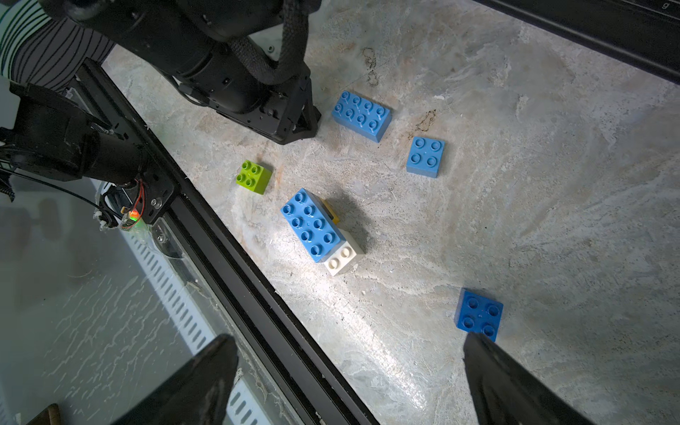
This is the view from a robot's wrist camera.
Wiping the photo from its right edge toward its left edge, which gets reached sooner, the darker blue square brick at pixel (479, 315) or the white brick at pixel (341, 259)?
The darker blue square brick
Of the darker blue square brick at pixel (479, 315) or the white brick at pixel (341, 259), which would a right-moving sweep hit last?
The darker blue square brick
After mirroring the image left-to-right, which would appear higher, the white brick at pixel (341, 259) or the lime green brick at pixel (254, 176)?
The lime green brick
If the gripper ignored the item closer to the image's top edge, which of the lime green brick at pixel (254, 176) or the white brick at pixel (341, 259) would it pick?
The white brick
